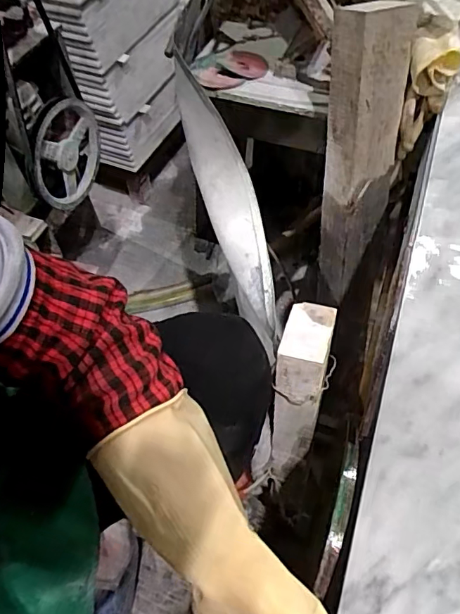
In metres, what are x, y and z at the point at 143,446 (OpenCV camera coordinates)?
(-0.063, 0.101, 0.353)

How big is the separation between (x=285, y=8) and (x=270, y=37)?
0.174ft

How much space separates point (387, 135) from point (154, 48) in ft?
2.65

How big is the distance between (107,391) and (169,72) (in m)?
1.20

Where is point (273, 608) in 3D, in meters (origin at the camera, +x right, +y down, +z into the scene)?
(0.029, 0.200, 0.322)

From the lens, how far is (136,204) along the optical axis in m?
1.55

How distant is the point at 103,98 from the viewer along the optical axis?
3.985 feet

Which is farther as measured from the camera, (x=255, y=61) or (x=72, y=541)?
(x=255, y=61)

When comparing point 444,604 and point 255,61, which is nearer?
point 444,604

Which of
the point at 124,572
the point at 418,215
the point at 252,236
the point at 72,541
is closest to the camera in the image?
the point at 72,541

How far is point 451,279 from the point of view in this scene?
1.709 ft

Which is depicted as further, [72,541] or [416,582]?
[72,541]

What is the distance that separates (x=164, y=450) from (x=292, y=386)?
0.696ft

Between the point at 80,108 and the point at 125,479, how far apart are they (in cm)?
75.6

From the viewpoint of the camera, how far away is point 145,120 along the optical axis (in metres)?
1.36

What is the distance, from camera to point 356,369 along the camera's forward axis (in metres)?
0.79

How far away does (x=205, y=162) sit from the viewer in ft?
2.58

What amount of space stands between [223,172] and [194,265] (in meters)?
0.69

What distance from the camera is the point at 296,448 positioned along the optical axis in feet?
2.04

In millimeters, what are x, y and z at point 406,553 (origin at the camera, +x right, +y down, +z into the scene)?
(135, 188, 370)

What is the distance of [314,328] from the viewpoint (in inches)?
20.43

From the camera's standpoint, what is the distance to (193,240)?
148.8 centimetres

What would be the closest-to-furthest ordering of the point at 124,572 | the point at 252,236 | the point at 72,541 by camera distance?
the point at 72,541 → the point at 252,236 → the point at 124,572
